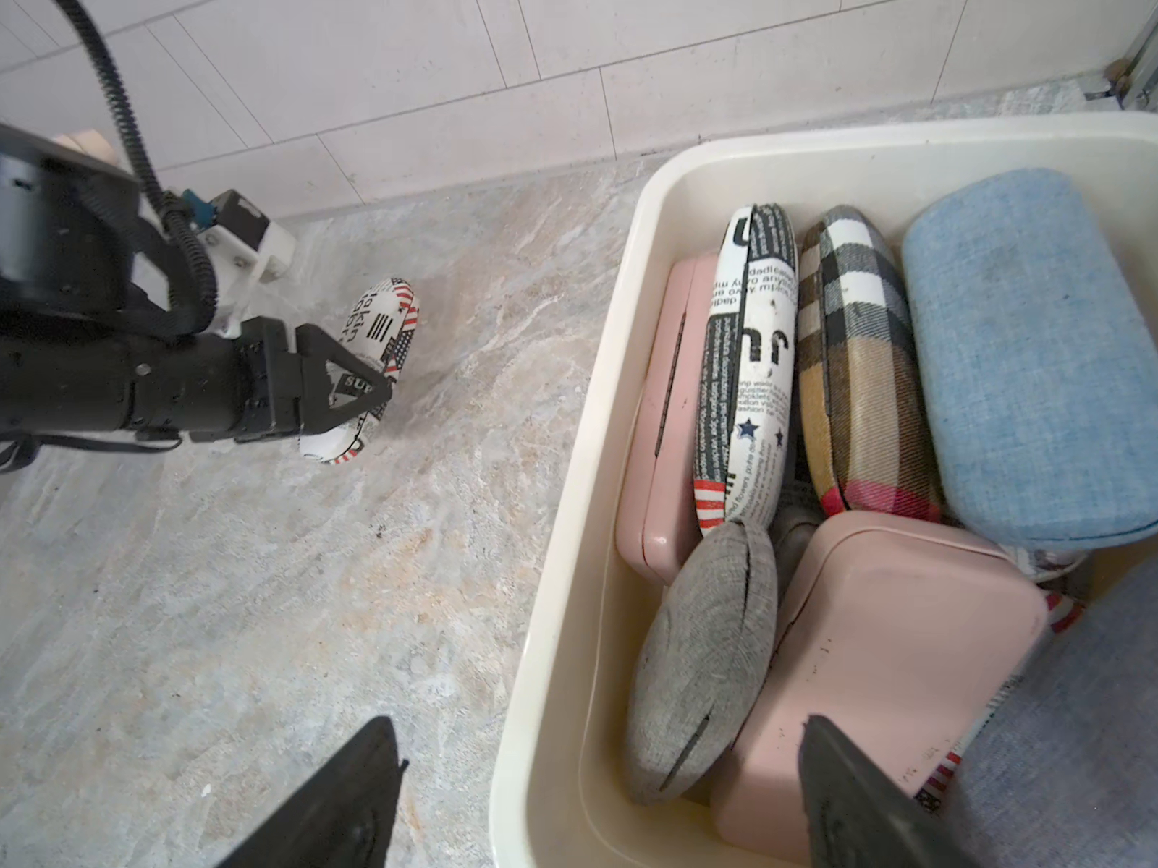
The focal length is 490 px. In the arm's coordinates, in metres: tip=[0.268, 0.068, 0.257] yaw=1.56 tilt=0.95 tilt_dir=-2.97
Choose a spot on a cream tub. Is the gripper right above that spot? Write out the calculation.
Cream tub: at (580, 467)
Where the gripper would land: (658, 730)
Gap right in the image ≈ -0.026 m
Gap up in the image ≈ 0.094 m
Image right, in the arm's axes = (cos(yaw), sin(yaw)) = (cos(1.56), sin(1.56)) = (0.011, 1.000)
Image up, in the arm's axes = (-sin(yaw), cos(yaw)) = (-1.000, 0.011)
Move = gap right · image right + gap up · image up = -0.026 · (0.011, 1.000) + 0.094 · (-1.000, 0.011) = (-0.094, -0.025) m
Goal = tip + move = (0.268, 0.068) + (-0.094, -0.025) = (0.174, 0.043) m
Distance to move = √((-0.094)² + (-0.025)²) = 0.097 m
Lined up (within 0.02 m)? 0.097 ≥ 0.02, so no
